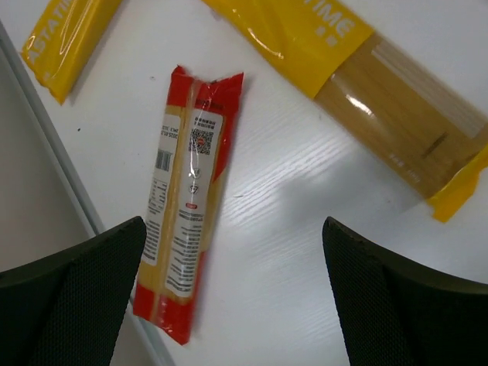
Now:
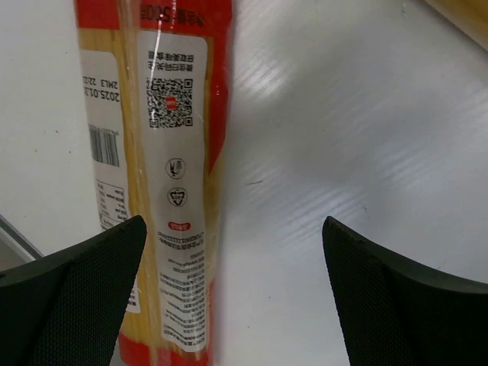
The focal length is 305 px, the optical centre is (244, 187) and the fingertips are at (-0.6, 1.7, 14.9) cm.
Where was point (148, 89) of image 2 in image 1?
[191, 133]
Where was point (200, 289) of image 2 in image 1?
[195, 250]
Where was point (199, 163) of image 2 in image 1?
[209, 174]
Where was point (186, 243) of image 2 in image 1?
[192, 217]
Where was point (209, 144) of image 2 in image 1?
[216, 166]
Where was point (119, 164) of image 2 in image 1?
[168, 170]
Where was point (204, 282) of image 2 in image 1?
[198, 248]
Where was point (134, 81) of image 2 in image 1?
[186, 129]
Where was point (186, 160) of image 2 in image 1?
[202, 170]
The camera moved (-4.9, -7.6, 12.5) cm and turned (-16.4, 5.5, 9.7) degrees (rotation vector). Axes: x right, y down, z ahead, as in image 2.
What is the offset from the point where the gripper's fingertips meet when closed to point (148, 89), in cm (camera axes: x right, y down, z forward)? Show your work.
Same point in image 1: (191, 133)
Lens distortion: small
Without the rotation = (191, 133) rotated by (16.4, -5.5, -9.7) degrees = (136, 47)
Parallax in y = 47 - 89 = -42 px
Pixels from centre = 47 - 187 = -140 px
Depth = (focal length * move down - pixels from centre * move ahead) / parallax = (305 * (-7.6) - (-140) * 12.5) / (-42) = (-2318 - (-1750)) / (-42) = -568 / (-42) = 13.5 cm
Right of the camera = (x - centre x) * depth / focal length = (148 - 244) * 13.5 / 305 = -4.2 cm
Down from the camera = (y - centre y) * depth / focal length = (89 - 187) * 13.5 / 305 = -4.3 cm
Offset = (right, down, depth) - fingertips = (-4.2, -4.3, 13.5) - (-0.6, 1.7, 14.9) = (-3.6, -6.0, -1.4) cm
Between the fingers? no
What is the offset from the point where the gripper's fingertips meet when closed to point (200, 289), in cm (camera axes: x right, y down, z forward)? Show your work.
Same point in image 1: (195, 250)
Lens distortion: small
Without the rotation = (195, 250) rotated by (16.4, -5.5, -9.7) degrees = (170, 172)
Parallax in y = 172 - 289 = -117 px
Pixels from centre = 172 - 187 = -15 px
Depth = (focal length * move down - pixels from centre * move ahead) / parallax = (305 * (-7.6) - (-15) * 12.5) / (-117) = (-2318 - (-187.5)) / (-117) = -2130.5 / (-117) = 18.2 cm
Right of the camera = (x - centre x) * depth / focal length = (200 - 244) * 18.2 / 305 = -2.6 cm
Down from the camera = (y - centre y) * depth / focal length = (289 - 187) * 18.2 / 305 = 6.1 cm
Offset = (right, down, depth) - fingertips = (-2.6, 6.1, 18.2) - (-0.6, 1.7, 14.9) = (-2.0, 4.4, 3.3) cm
Between the fingers? no
